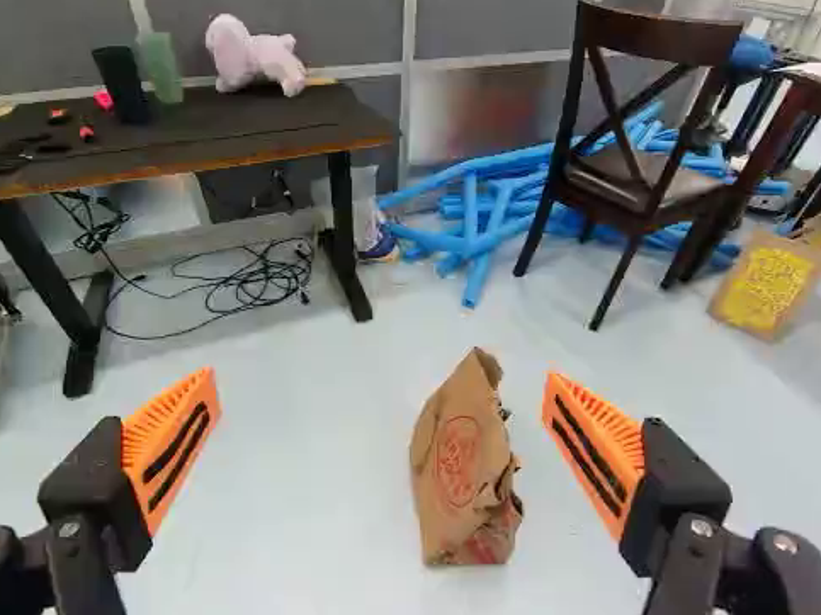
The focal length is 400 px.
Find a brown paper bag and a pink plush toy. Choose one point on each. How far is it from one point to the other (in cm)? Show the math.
Brown paper bag: pixel (466, 466), depth ≈ 84.8 cm
Pink plush toy: pixel (255, 51), depth ≈ 124.1 cm
Gap in the image plane ≈ 124.9 cm
Depth gap = 124.1 − 84.8 = 39.3 cm
Distance = √(gap in the image plane² + depth gap²) = √(124.9² + 39.3²) = 130.9 cm
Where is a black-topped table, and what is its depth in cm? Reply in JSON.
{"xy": [221, 152], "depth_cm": 93.1}
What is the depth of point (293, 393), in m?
1.204
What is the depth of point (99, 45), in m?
1.216
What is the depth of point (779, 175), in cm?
203.6
